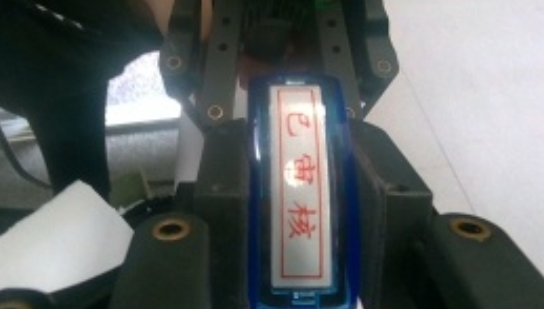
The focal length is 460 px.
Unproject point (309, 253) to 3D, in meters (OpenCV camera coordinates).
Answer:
(0.006, 0.017, 0.081)

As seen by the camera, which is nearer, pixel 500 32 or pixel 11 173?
pixel 500 32

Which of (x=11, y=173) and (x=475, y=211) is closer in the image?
(x=475, y=211)

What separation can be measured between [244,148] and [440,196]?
0.837ft

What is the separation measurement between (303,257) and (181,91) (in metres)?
0.087

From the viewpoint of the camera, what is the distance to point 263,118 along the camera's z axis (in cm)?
9.1

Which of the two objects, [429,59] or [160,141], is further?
[160,141]

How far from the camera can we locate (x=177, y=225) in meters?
0.071

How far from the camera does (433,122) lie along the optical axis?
361 mm

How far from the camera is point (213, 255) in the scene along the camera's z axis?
76 millimetres

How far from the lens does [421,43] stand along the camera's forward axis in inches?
16.90

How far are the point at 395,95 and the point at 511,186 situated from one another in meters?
0.114

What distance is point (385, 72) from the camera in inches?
6.02

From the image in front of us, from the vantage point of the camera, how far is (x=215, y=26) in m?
0.153

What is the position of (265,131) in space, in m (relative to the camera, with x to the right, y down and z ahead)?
(-0.001, -0.005, 0.089)

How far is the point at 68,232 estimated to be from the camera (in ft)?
1.058

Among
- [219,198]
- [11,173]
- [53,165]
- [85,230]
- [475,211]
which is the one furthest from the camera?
[11,173]

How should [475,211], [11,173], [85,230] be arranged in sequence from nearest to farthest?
1. [475,211]
2. [85,230]
3. [11,173]

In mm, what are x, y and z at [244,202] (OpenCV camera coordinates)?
(-4, 8, 74)

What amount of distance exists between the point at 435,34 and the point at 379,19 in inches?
12.30

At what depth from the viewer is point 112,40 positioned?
0.915 ft

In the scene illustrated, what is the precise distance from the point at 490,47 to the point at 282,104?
392 mm

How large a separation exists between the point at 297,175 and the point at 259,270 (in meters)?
0.018
